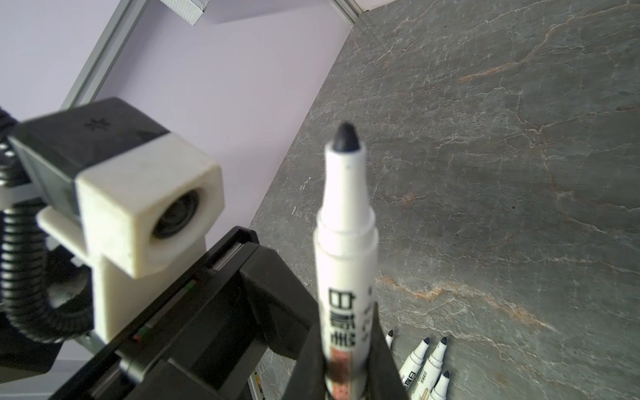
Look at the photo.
depth reading for the surface at (462, 260): 26.0 centimetres
line length the surface at (141, 30) to the surface at (99, 135): 60.9 centimetres
estimated depth of the surface at (474, 287): 24.4 centimetres
